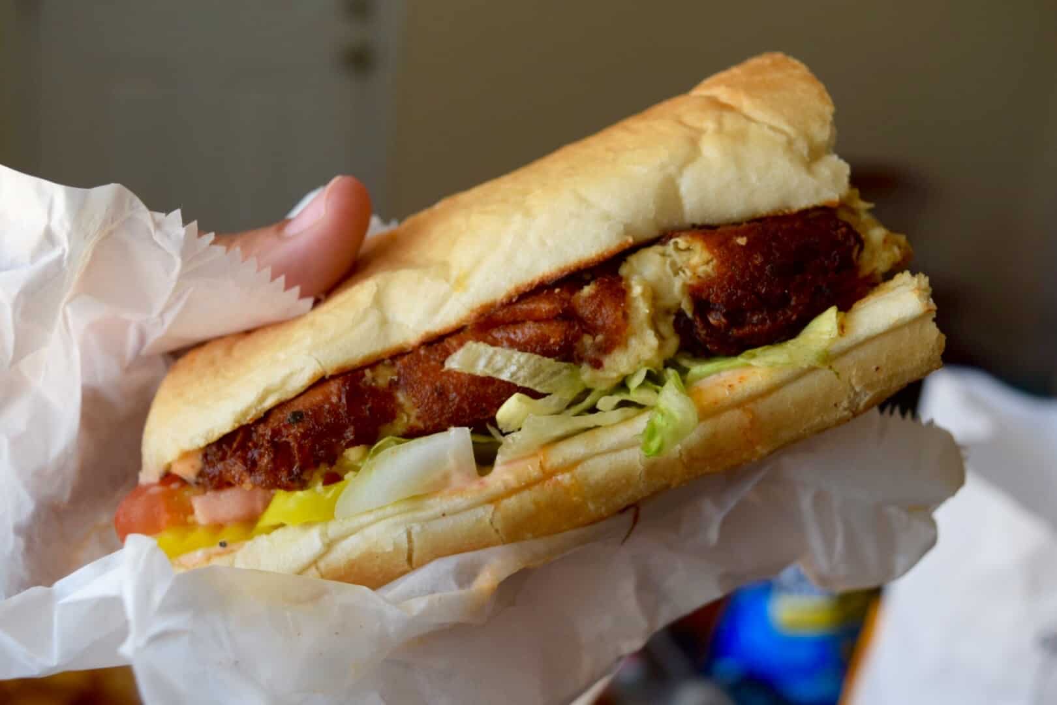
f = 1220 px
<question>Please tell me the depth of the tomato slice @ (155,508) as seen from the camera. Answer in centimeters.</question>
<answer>About 28.7 centimeters.</answer>
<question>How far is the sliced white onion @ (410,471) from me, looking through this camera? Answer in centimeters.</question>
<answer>It's roughly 26.3 centimeters from the lens.</answer>
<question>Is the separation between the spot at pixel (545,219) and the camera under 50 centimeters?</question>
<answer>yes</answer>
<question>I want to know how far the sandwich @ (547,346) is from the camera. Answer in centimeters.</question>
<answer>Roughly 26.5 centimeters.</answer>
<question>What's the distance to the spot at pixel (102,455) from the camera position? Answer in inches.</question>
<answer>It's 12.6 inches away.</answer>
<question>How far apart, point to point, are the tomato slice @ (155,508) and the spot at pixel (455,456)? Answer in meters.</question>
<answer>Approximately 0.076 meters.</answer>
